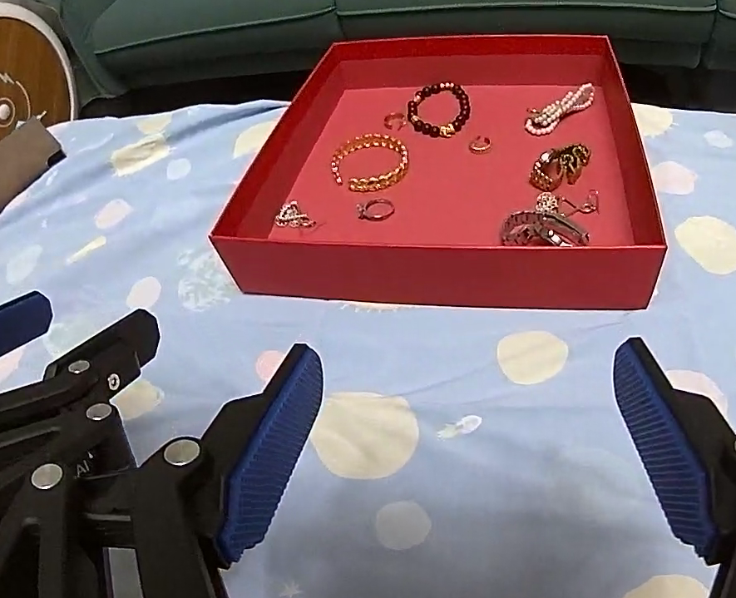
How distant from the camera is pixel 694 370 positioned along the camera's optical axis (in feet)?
0.70

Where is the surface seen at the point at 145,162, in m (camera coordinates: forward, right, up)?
(0.442, -0.216, 0.118)

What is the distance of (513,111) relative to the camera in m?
0.37

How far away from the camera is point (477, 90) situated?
15.79 inches

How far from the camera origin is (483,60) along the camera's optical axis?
1.267 feet

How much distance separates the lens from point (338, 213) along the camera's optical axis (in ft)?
1.12

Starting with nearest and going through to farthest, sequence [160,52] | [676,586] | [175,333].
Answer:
[676,586] → [175,333] → [160,52]

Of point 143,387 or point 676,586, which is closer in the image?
point 676,586

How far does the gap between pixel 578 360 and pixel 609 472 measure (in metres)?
0.06

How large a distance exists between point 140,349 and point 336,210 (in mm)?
204

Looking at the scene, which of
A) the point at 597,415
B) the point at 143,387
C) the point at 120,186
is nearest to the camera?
the point at 597,415

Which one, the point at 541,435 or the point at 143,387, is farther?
the point at 143,387

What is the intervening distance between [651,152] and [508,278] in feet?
0.56

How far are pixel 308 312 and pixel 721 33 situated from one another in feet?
2.82

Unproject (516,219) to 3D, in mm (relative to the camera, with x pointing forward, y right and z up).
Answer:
(299, 90, 47)

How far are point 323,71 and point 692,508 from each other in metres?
0.41

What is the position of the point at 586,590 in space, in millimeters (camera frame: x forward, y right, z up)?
(171, 80, -123)

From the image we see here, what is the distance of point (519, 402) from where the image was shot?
0.23 metres

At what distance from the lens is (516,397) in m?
0.23

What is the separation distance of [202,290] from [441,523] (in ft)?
0.68

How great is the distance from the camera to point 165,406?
276 mm

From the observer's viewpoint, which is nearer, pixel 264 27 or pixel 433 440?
pixel 433 440

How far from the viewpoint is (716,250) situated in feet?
0.82
